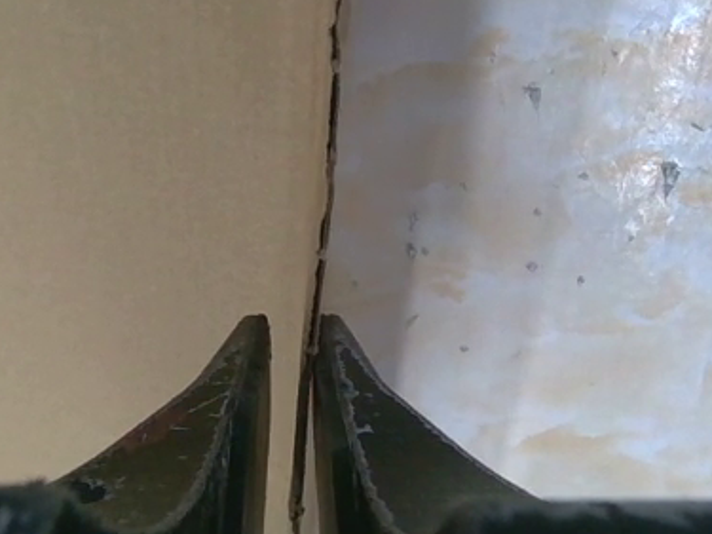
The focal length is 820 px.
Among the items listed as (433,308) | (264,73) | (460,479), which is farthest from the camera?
(433,308)

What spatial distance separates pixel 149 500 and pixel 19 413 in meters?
0.166

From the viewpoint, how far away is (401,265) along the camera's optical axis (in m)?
0.176

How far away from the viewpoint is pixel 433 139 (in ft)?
0.527

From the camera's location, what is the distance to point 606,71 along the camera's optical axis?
0.487ft

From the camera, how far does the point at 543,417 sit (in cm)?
19.1

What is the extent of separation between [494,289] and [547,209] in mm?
22

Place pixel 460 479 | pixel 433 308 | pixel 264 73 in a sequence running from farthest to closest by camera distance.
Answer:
pixel 433 308 → pixel 264 73 → pixel 460 479

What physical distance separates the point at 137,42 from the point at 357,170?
0.051 m

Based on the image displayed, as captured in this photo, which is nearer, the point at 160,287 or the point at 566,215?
the point at 566,215

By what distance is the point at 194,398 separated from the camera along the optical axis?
0.102 m

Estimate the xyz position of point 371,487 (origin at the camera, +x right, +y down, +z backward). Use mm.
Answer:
(1, 20, -76)

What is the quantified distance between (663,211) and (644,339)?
30 mm

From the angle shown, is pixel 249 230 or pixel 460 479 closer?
pixel 460 479

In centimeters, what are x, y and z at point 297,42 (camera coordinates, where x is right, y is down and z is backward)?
(-1.1, -4.3, -15.4)

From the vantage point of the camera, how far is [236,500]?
89mm

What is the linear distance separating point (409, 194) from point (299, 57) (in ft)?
0.116

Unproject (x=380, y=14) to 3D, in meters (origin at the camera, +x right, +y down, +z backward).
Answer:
(0.004, -0.047, -0.149)

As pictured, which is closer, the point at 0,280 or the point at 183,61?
the point at 183,61

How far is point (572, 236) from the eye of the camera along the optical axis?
167mm

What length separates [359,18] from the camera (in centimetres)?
15.0

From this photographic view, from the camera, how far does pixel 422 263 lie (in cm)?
17.6

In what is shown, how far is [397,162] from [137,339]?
8.0cm
